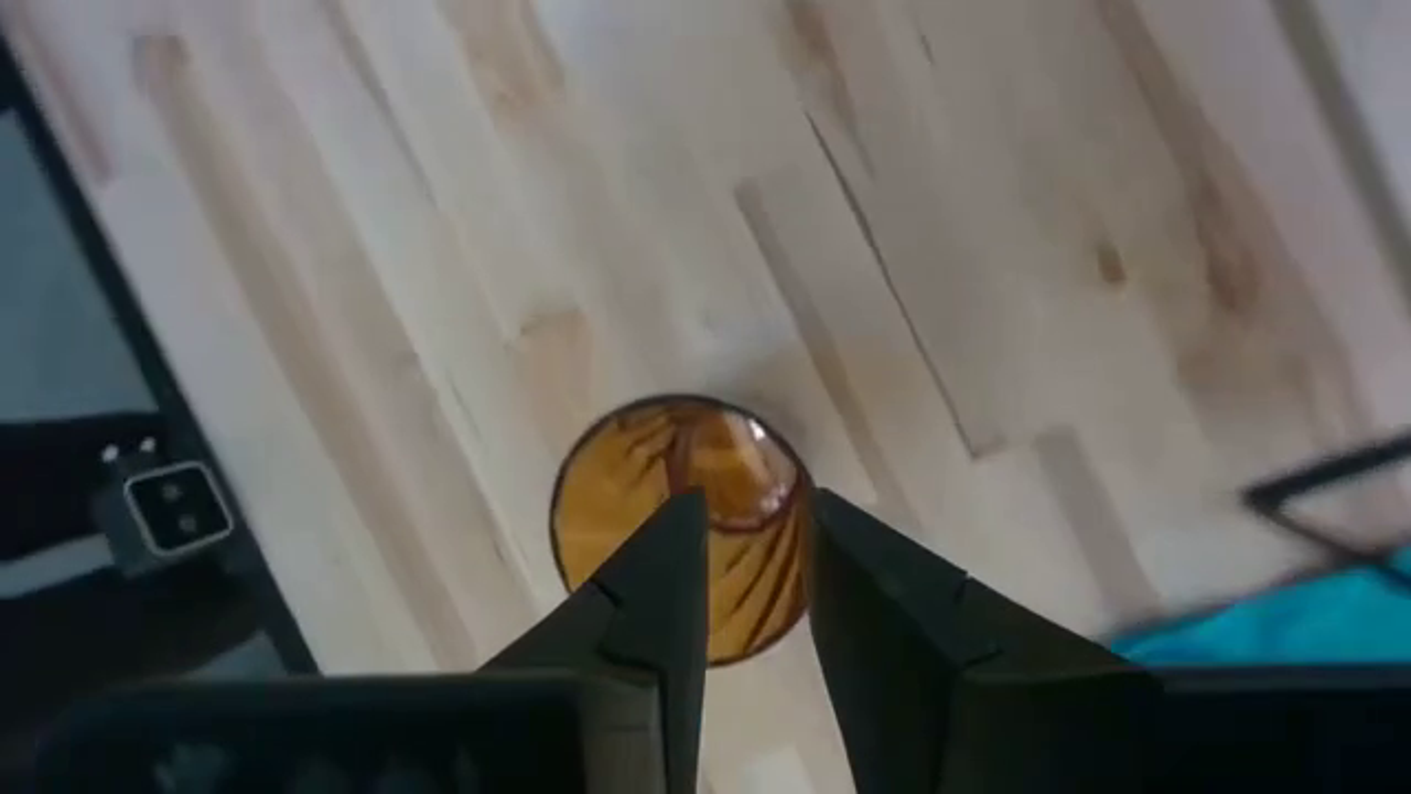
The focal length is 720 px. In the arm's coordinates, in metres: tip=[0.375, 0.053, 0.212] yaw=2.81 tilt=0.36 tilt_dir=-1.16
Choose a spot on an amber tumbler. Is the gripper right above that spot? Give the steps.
Amber tumbler: at (673, 444)
Going straight down, the gripper lands at: (850, 393)
Gap right in the image ~ -0.049 m
Gap up in the image ~ -0.008 m
Image right, in the arm's axes = (cos(yaw), sin(yaw)) = (cos(2.81), sin(2.81)) = (-0.946, 0.326)
Image up, in the arm's axes = (-sin(yaw), cos(yaw)) = (-0.326, -0.946)
Move = gap right * image right + gap up * image up = -0.049 * (-0.946, 0.326) + (-0.008) * (-0.326, -0.946) = (0.049, -0.008) m
Goal = tip + move = (0.375, 0.053) + (0.049, -0.008) = (0.424, 0.045) m
Distance to move = sqrt(0.049**2 + (-0.008)**2) = 0.050 m
Lined up (within 0.02 m)? 0.050 >= 0.02, so no
